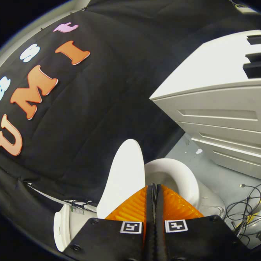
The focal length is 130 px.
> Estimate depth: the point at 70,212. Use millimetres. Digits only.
442
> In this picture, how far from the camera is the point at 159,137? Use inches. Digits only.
48.0
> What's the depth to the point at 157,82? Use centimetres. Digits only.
104.2
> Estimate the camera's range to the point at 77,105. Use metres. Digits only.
0.926
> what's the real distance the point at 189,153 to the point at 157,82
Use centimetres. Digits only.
76.4
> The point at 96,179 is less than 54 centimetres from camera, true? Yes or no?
No
